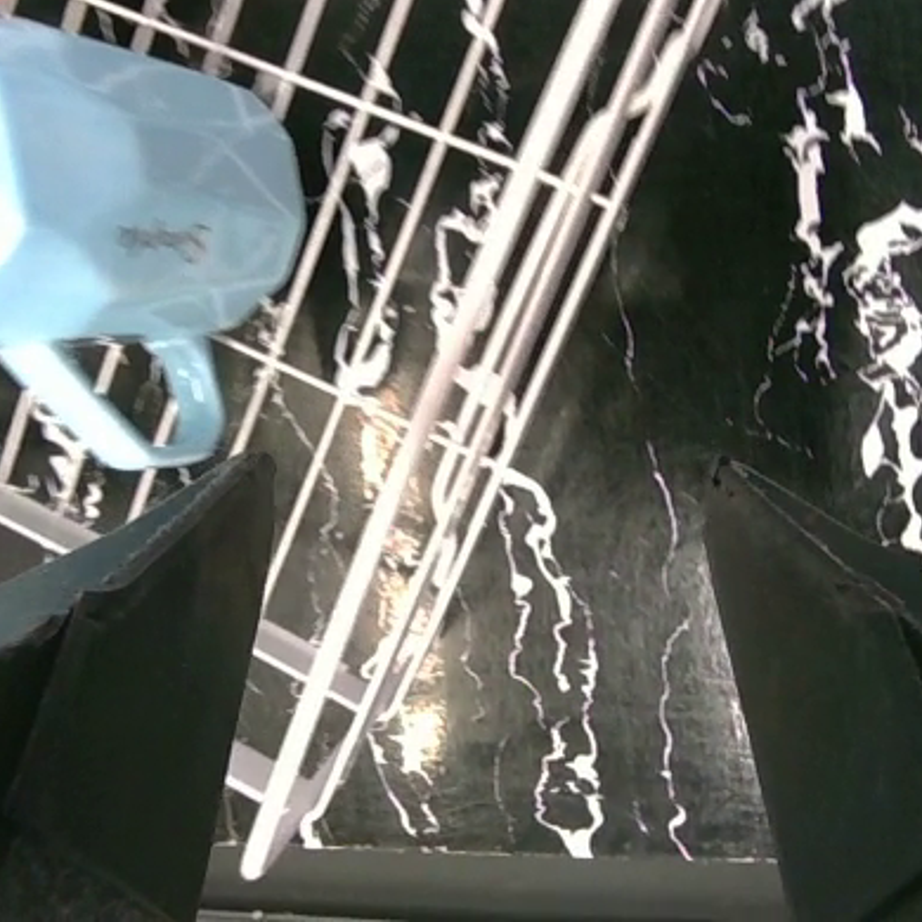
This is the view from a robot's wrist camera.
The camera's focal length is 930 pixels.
Question: how far the blue mug from gripper fingers
Tell me briefly.
Answer: I estimate 11.2 cm.

